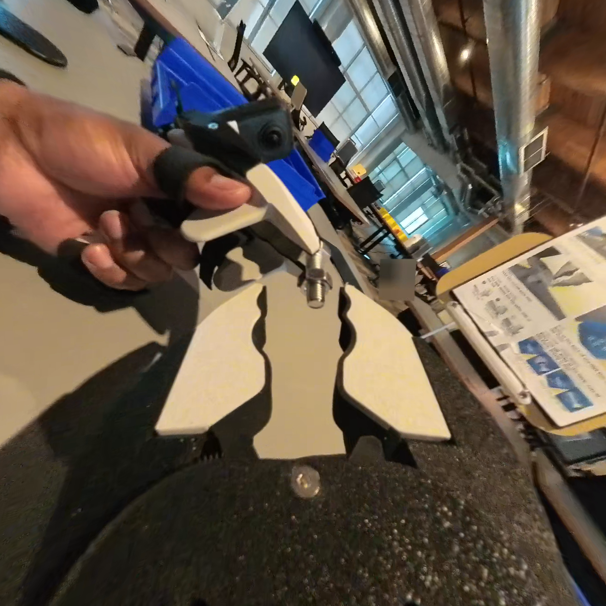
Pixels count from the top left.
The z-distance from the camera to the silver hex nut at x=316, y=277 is 0.128 m.
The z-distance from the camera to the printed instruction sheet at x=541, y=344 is 0.455 m.
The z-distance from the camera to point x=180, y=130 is 0.172 m.
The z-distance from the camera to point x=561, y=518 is 1.133 m.
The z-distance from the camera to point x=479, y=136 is 4.883 m.
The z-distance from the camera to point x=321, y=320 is 0.414 m.
